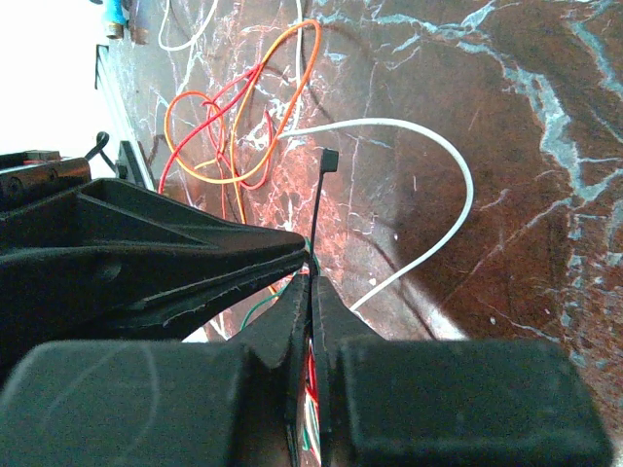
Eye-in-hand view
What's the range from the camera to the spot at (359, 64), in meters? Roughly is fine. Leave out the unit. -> 0.16
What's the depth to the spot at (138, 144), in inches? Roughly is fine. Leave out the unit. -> 18
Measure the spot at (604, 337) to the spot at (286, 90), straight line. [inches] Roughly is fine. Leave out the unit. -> 7
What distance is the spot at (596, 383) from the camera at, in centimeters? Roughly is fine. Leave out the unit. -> 11
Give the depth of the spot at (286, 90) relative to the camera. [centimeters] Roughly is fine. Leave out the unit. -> 21
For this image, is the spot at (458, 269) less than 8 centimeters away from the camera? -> No
